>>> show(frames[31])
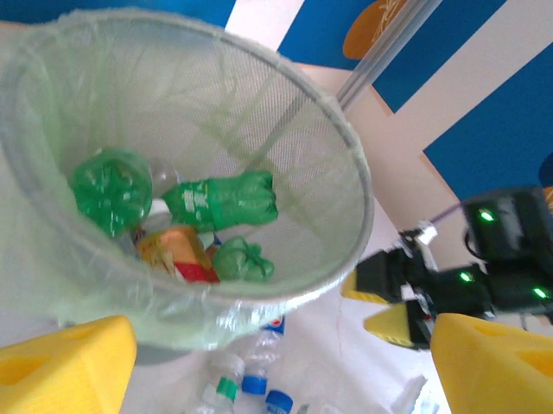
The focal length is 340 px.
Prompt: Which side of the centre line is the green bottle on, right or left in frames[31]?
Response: Left.

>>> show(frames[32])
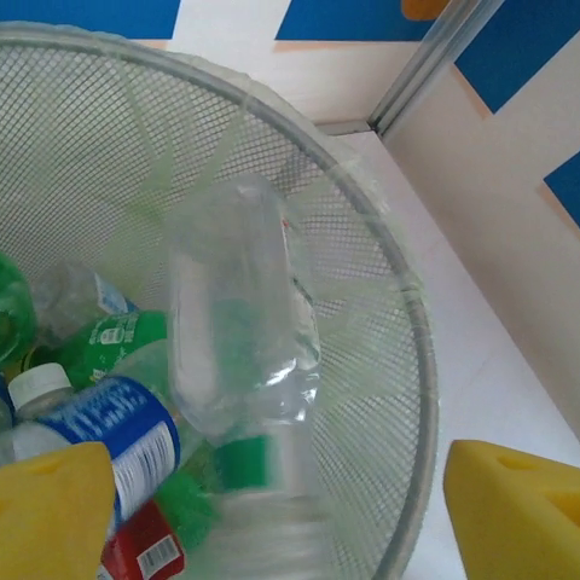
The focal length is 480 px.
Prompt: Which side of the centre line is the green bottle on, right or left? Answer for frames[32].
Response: Left.

